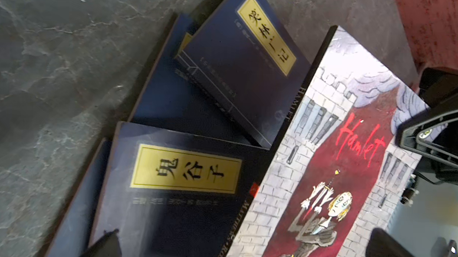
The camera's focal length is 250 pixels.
Prompt: For this frame, decide whether the end effector is aligned with the book near x=240, y=57 to within 20 mm. Answer yes or no.
Response: yes

Prompt: For this frame, decide whether the end effector is aligned with the yellow label near x=250, y=11 to within 21 mm. Answer yes or no.
Response: no

Prompt: For this frame, decide whether the end effector is aligned with the cover near x=178, y=182 to within 38 mm. Answer yes or no.
Response: no

Prompt: How far ahead, along the approach direction, is the book near x=240, y=57 from the gripper fingers? Roughly is fine.
Response: 189 mm or so.

Prompt: Distance of the yellow label near x=250, y=11 from the lens? Roughly is fine.
Response: Around 275 mm.

Prompt: How far away does the cover near x=178, y=182 sit from the point where this was shot? Roughly is fine.
Response: I'd say 200 mm.

